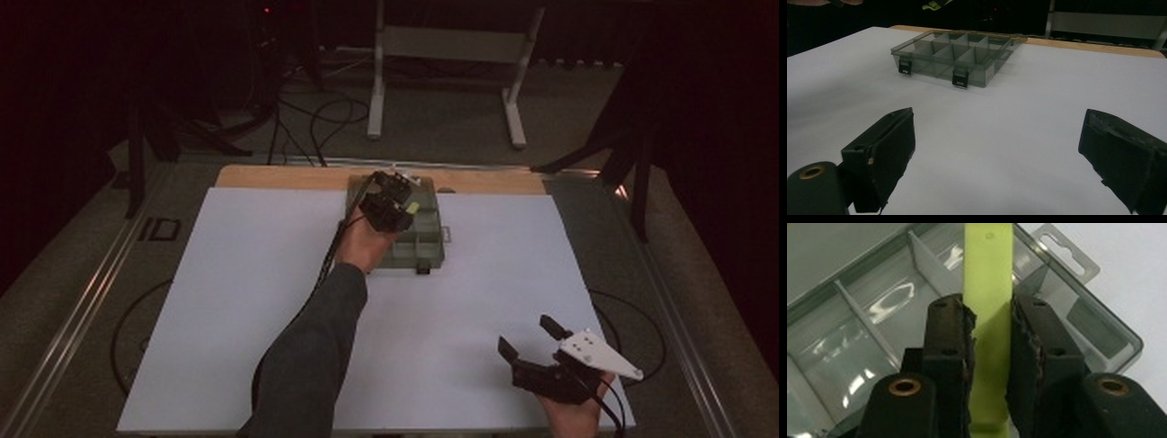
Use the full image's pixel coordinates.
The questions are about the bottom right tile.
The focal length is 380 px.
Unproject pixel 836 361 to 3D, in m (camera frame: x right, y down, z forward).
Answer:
(-0.083, 0.018, 0.221)

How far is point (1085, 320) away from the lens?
8.44 inches

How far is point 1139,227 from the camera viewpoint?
262mm

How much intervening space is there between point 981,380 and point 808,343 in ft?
0.53

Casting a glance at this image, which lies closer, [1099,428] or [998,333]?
[1099,428]

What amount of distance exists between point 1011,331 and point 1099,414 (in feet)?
0.10

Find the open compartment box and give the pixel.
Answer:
(796, 359)

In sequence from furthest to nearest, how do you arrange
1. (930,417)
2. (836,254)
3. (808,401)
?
1. (836,254)
2. (808,401)
3. (930,417)

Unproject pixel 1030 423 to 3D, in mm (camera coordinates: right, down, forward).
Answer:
(11, 19, 79)

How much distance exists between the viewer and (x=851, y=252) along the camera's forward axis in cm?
23.5

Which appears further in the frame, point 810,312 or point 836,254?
point 836,254

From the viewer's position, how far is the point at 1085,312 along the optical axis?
209 millimetres

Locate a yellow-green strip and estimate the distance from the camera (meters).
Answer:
[988, 289], 0.088 meters

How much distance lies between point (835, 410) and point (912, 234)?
0.355 feet

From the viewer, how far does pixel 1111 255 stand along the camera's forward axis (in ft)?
0.83

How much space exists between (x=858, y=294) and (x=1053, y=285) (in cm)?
11.1

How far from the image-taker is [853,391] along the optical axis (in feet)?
0.71

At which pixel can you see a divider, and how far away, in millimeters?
(865, 322), 192 millimeters

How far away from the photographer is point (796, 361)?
0.22 meters

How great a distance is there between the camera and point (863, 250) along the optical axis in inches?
9.24
